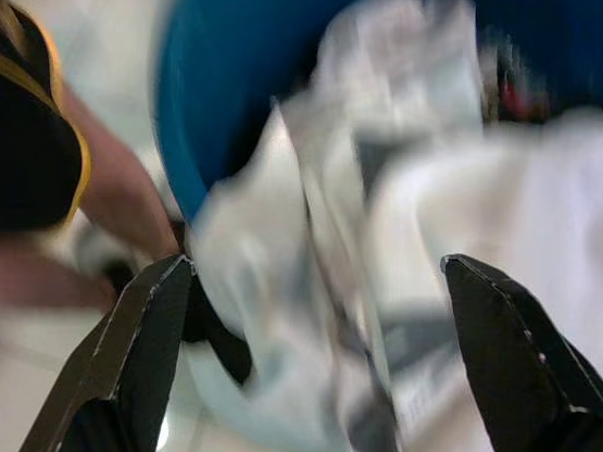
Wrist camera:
measured depth of the surface at column 110, row 413: 0.067 m.
the surface at column 96, row 394 depth value: 0.067 m.
depth at the surface at column 75, row 394: 0.068 m.
the surface at column 595, row 440 distance to camera: 0.068 m.
the surface at column 580, row 401 distance to camera: 0.069 m.
dist the surface at column 96, row 394 to the surface at column 129, row 343: 0.010 m.
the surface at column 114, row 419 camera distance: 0.068 m.
